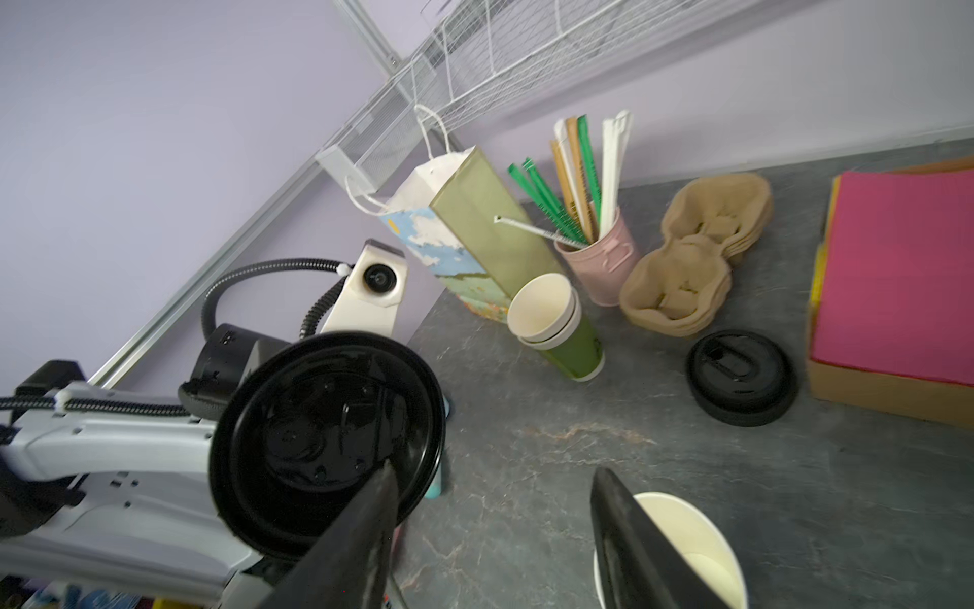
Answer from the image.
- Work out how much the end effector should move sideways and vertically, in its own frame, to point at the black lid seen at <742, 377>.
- Shift 23.8 centimetres to the right and 12.4 centimetres down.
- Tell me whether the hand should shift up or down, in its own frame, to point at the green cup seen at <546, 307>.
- For pointing at the green cup seen at <546, 307>, the required vertical shift in the tool frame is down.
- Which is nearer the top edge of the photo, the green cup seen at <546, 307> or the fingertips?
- The green cup seen at <546, 307> is nearer the top of the photo than the fingertips.
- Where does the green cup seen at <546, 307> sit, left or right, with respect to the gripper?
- From what I can see, right.
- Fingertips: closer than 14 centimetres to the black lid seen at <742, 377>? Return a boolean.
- false
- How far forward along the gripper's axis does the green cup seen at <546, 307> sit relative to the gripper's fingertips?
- 29.9 centimetres or so.
